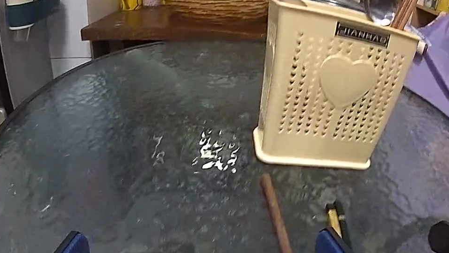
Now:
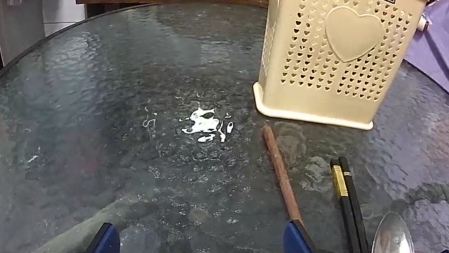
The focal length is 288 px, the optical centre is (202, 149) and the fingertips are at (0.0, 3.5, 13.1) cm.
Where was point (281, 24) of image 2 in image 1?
[277, 77]
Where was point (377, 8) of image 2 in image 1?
[370, 53]
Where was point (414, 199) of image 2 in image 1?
[408, 236]
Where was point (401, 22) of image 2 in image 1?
[394, 64]
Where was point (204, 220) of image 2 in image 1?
out of view
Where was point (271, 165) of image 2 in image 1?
[269, 213]
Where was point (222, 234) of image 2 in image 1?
out of view
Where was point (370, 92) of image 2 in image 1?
[366, 134]
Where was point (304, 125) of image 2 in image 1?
[302, 169]
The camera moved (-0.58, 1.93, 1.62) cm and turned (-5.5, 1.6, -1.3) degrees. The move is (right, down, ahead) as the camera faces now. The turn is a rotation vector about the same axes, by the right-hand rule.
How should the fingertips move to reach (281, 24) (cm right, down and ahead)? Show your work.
Match in image 1: (277, 77)
Lens distortion: too large to triangulate
Estimated depth ≈ 21.3 cm
Right of the camera ≈ 6.5 cm
Down from the camera ≈ -10.2 cm
From the fingertips = (right, down, depth) − fingertips = (6.5, -10.2, 21.3) − (0.0, 3.5, 13.1) = (6.5, -13.7, 8.2) cm
Is that point where the fingertips would close? no
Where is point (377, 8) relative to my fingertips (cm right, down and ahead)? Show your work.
Match in image 1: (370, 53)
Lens distortion: too large to triangulate
Estimated depth ≈ 18.6 cm
Right of the camera ≈ 14.6 cm
Down from the camera ≈ -11.8 cm
From the fingertips = (right, down, depth) − fingertips = (14.6, -11.8, 18.6) − (0.0, 3.5, 13.1) = (14.6, -15.3, 5.5) cm
Is that point where the fingertips would close? no
